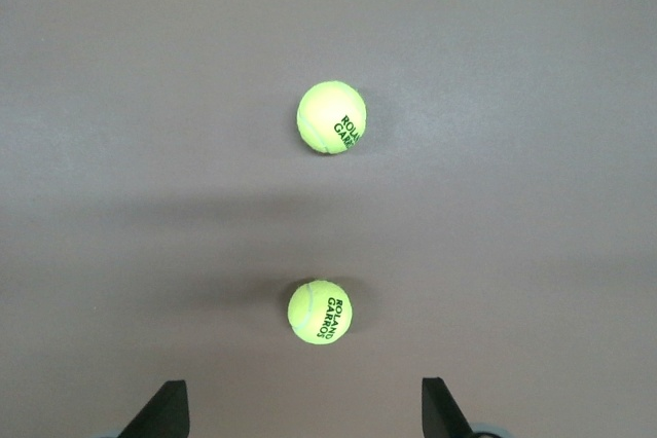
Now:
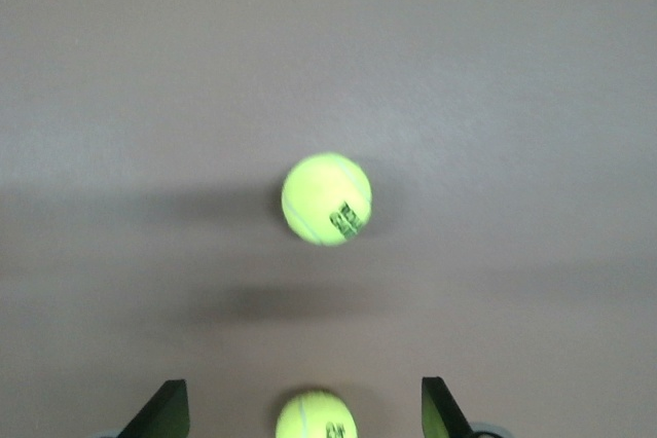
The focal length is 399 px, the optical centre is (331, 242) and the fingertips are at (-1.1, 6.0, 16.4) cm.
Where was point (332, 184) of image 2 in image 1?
[337, 101]
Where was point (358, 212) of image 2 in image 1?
[356, 124]
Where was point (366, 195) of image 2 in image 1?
[362, 113]
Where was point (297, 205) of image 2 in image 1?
[310, 117]
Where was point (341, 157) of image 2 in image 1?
[345, 84]
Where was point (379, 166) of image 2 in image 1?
[374, 96]
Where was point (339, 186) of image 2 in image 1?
[343, 102]
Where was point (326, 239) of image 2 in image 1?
[330, 145]
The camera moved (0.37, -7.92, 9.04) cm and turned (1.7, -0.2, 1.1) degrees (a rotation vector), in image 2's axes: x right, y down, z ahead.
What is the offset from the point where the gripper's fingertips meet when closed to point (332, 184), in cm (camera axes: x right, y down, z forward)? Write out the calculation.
In image 1: (337, 101)
Lens distortion: small
Corrected for the turn = (337, 101) rotated by (-1.7, 0.2, -1.1) degrees = (336, 114)
Shift in y = 114 - 184 = -70 px
Pixels from centre = 114 - 242 = -128 px
Depth = (focal length * move down - pixels from centre * move ahead) / shift = (399 * (-7.92) - (-128) * 9.04) / (-70) = (-3160.08 - (-1157.12)) / (-70) = -2002.96 / (-70) = 28.6 cm
Right of the camera = (x - centre x) * depth / focal length = (332 - 331) * 28.6 / 399 = 0.1 cm
Down from the camera = (y - centre y) * depth / focal length = (184 - 242) * 28.6 / 399 = -4.2 cm
From the fingertips = (right, down, depth) - fingertips = (0.1, -4.2, 28.6) - (-1.1, 6.0, 16.4) = (1.2, -10.2, 12.2) cm
Between the fingers? no
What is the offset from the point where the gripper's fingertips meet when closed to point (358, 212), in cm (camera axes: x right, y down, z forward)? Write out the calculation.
In image 1: (356, 124)
Lens distortion: small
Corrected for the turn = (356, 124) rotated by (-1.7, 0.2, -1.1) degrees = (355, 136)
Shift in y = 136 - 212 = -76 px
Pixels from centre = 136 - 242 = -106 px
Depth = (focal length * move down - pixels from centre * move ahead) / shift = (399 * (-7.92) - (-106) * 9.04) / (-76) = (-3160.08 - (-958.24)) / (-76) = -2201.84 / (-76) = 29.0 cm
Right of the camera = (x - centre x) * depth / focal length = (358 - 331) * 29.0 / 399 = 2.0 cm
Down from the camera = (y - centre y) * depth / focal length = (212 - 242) * 29.0 / 399 = -2.2 cm
From the fingertips = (right, down, depth) - fingertips = (2.0, -2.2, 29.0) - (-1.1, 6.0, 16.4) = (3.1, -8.2, 12.6) cm
Between the fingers? no
